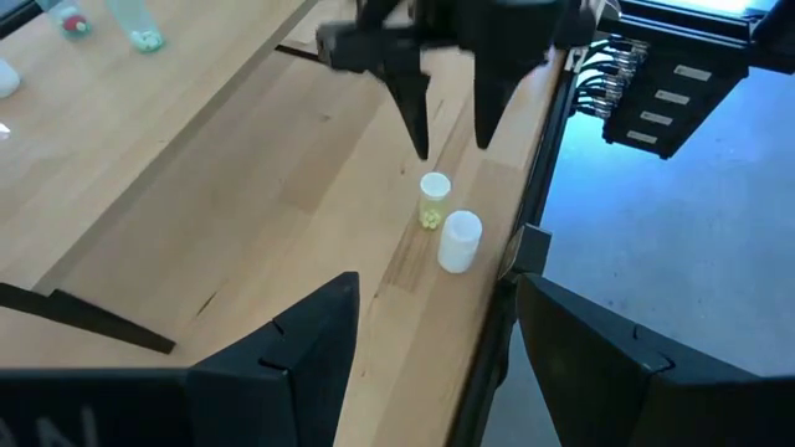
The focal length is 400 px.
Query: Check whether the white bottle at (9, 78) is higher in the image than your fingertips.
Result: yes
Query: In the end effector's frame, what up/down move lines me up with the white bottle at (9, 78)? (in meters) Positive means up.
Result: 0.058
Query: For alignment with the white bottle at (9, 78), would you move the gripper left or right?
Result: left
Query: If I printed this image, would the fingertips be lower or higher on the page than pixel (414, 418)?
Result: higher
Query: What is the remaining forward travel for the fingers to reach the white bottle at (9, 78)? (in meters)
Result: 0.206
